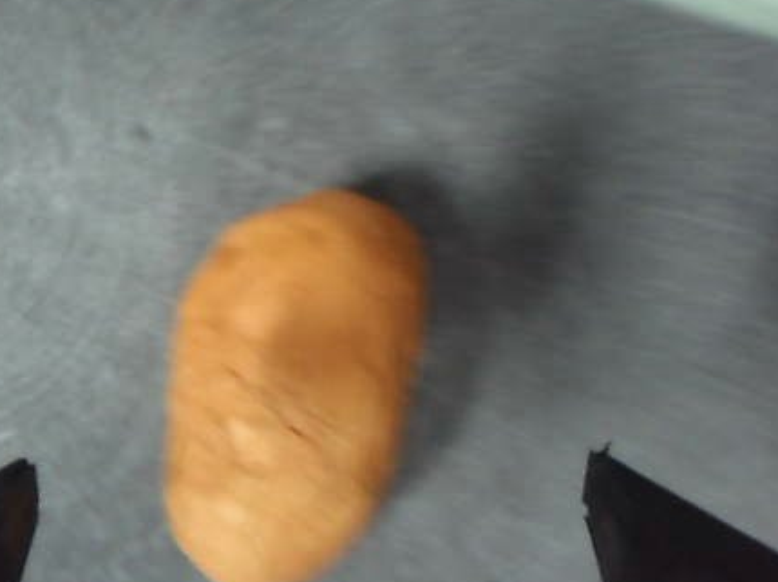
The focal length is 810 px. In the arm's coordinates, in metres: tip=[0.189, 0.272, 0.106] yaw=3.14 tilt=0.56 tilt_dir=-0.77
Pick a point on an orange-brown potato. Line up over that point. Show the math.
Orange-brown potato: at (290, 385)
Where the gripper would land: (405, 435)
Gap right in the image ~ -0.021 m
Gap up in the image ~ 0.010 m
Image right, in the arm's axes = (cos(yaw), sin(yaw)) = (cos(3.14), sin(3.14)) = (-1.000, 0.002)
Image up, in the arm's axes = (-sin(yaw), cos(yaw)) = (-0.002, -1.000)
Move = gap right * image right + gap up * image up = -0.021 * (-1.000, 0.002) + 0.010 * (-0.002, -1.000) = (0.021, -0.010) m
Target = tip + move = (0.189, 0.272) + (0.021, -0.010) = (0.210, 0.262) m
Distance to move = sqrt(0.021**2 + (-0.010)**2) = 0.023 m
Lined up before the move (within 0.02 m)? 0.023 >= 0.02, so no
